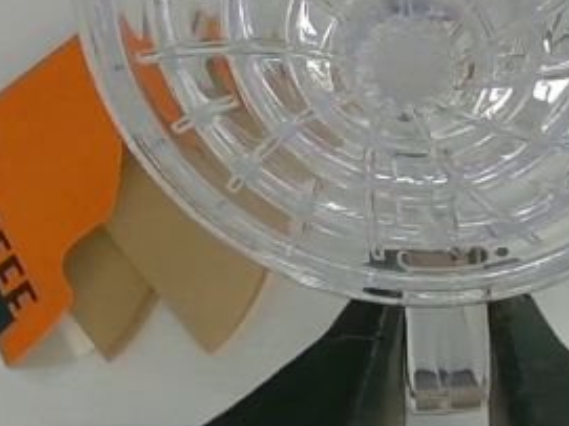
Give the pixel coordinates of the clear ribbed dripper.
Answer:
(412, 43)

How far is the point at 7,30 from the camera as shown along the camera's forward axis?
0.523 m

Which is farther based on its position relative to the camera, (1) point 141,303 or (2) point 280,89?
(1) point 141,303

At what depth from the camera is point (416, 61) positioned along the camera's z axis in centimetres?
16.0

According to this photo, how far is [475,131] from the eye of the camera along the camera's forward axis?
155 mm

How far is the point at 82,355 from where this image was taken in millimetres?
493

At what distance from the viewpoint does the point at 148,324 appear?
1.588 feet

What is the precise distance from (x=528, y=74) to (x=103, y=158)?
0.310m

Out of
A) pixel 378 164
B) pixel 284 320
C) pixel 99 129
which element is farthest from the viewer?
pixel 284 320

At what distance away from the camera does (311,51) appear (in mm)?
161

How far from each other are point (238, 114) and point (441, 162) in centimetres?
3.9

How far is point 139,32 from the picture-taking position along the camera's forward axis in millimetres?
136

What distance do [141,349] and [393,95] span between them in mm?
352

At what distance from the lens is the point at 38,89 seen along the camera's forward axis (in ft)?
1.469

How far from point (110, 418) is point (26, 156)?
0.153 meters

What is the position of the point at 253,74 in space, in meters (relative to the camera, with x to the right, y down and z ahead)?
(-0.005, -0.026, 0.157)

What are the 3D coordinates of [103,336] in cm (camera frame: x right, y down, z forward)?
(-9.8, 6.9, 48.4)

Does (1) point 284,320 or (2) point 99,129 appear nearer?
(2) point 99,129
